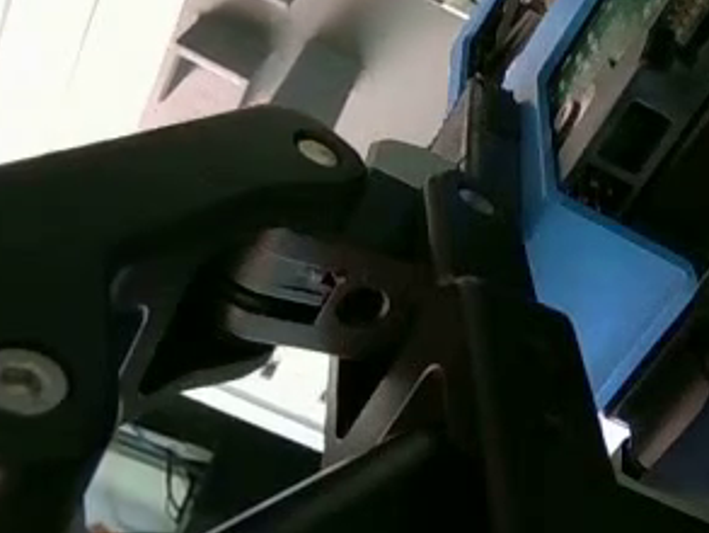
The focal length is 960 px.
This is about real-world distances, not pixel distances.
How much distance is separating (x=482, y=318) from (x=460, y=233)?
0.063 ft

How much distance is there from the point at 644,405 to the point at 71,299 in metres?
0.08

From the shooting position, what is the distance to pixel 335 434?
108mm

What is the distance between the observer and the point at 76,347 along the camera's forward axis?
3.00 inches

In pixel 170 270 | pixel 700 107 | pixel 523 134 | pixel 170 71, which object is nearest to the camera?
pixel 170 270

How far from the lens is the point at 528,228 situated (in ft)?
0.42

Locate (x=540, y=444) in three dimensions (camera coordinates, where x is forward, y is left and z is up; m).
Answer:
(0.079, -0.016, -0.015)

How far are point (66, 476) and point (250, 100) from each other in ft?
1.44

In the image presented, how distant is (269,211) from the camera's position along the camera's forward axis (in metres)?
0.10

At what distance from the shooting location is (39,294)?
7.9cm

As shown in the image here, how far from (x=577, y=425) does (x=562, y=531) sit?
13mm

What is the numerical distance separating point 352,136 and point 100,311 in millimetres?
428

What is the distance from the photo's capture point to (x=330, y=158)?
11.0cm

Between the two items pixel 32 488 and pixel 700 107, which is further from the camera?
pixel 700 107

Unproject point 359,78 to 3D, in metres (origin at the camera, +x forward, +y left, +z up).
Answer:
(0.486, -0.003, 0.094)

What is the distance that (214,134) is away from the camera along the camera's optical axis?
105 mm

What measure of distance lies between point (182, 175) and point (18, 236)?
19 millimetres

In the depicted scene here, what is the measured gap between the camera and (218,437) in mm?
1477

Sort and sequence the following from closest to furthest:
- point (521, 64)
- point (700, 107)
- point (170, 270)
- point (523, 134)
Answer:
point (170, 270) < point (700, 107) < point (523, 134) < point (521, 64)

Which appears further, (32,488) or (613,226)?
(613,226)

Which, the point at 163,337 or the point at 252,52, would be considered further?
the point at 252,52

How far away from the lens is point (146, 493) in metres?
1.63

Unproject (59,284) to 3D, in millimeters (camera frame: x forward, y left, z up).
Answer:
(81, 23, -1)
